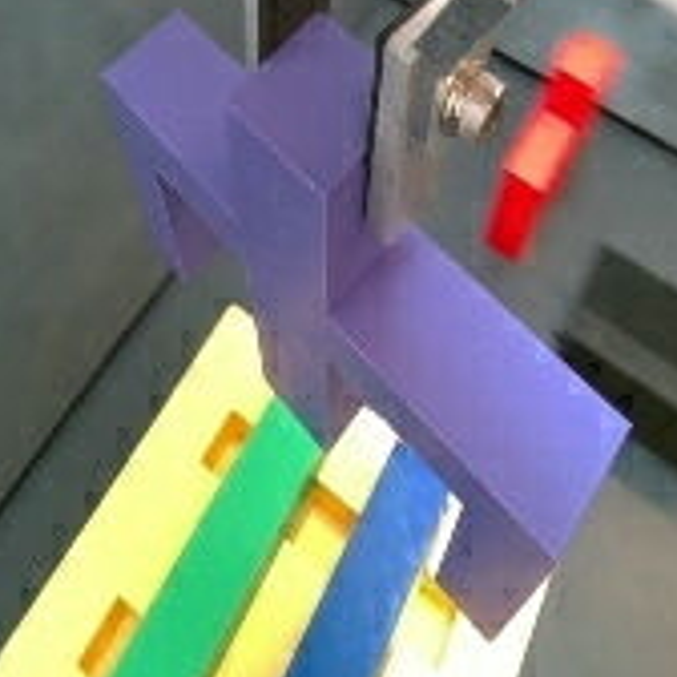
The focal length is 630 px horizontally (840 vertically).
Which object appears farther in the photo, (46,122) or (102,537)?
(46,122)

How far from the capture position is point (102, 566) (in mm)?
349

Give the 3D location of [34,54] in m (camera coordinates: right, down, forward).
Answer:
(-0.208, -0.146, 0.408)

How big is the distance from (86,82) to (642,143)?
18.91 inches

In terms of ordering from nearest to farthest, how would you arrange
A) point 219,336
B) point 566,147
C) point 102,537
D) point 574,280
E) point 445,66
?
1. point 445,66
2. point 102,537
3. point 219,336
4. point 566,147
5. point 574,280

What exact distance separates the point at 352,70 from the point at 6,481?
0.362 m

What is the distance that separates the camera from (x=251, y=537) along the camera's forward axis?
1.097ft

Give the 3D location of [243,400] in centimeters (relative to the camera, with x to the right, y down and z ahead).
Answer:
(-5.9, 2.9, 39.4)

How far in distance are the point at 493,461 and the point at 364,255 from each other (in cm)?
4.9

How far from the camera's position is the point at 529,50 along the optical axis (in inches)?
23.91

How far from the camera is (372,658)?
1.035 ft

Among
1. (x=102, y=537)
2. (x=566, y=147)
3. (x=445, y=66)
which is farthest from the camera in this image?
(x=566, y=147)

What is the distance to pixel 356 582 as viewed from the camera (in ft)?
1.082

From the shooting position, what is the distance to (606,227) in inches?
21.15

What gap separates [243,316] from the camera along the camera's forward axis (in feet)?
1.370

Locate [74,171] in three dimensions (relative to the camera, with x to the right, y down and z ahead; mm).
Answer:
(-187, -88, 429)

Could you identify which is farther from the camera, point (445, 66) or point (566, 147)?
point (566, 147)

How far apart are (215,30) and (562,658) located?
424 millimetres

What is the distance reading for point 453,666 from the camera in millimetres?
342

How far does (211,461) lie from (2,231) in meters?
0.179

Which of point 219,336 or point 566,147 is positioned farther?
point 566,147

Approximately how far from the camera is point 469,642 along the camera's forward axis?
1.138ft

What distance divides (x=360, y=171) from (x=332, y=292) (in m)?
0.028
